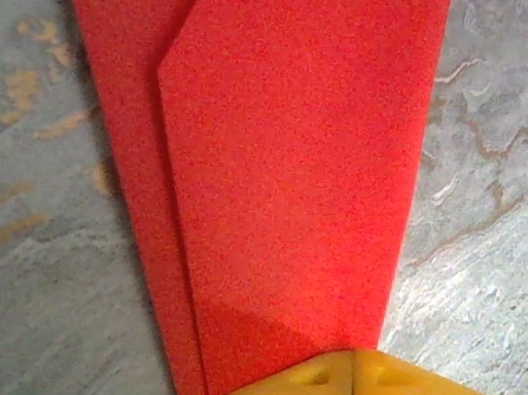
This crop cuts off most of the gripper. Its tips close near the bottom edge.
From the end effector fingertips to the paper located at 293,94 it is 0.05 meters.
